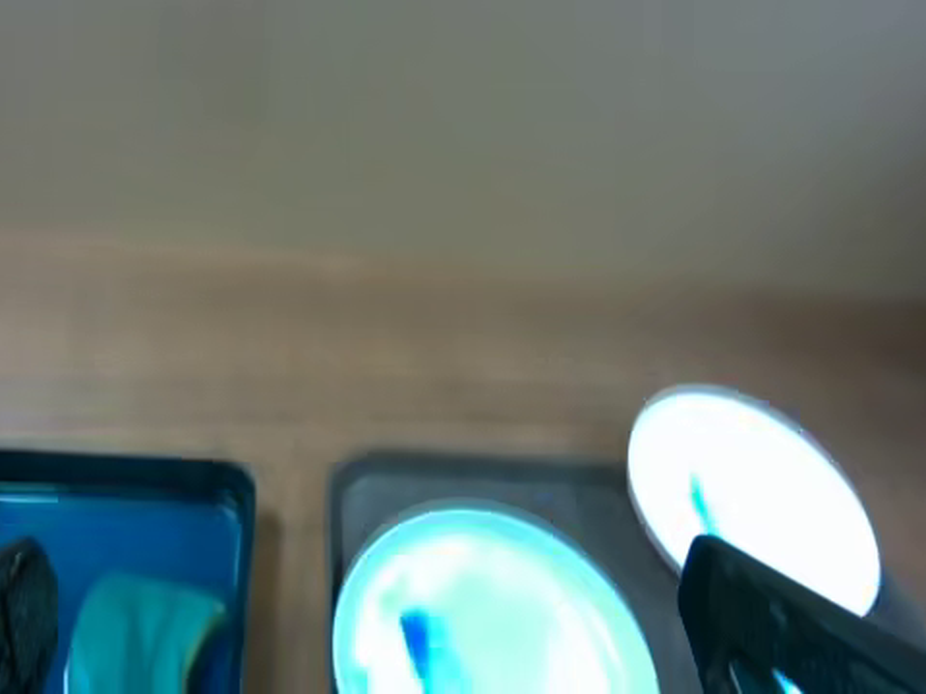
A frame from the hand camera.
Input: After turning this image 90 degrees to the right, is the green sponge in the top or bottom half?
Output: Top
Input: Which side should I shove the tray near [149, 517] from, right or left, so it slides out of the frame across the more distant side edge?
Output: Left
